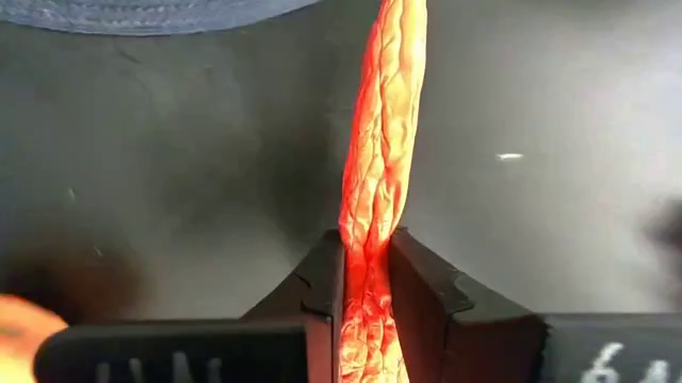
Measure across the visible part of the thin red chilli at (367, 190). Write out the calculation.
Real span ≈ 1.9 cm
Opposite edges: (342, 189), (407, 192)
Apparent span = √((407 − 342)² + (192 − 189)²) = 65 px
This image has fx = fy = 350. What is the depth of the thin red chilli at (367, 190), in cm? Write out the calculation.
Distance from the camera = focal length × real span ÷ apparent span = 350 × 1.9 ÷ 65 = 10.2 cm
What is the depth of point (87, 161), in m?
0.147
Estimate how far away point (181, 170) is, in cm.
15.5
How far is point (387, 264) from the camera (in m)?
0.096
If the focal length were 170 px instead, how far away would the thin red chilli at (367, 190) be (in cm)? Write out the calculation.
Distance from the camera = focal length × real span ÷ apparent span = 170 × 1.9 ÷ 65 = 5.0 cm
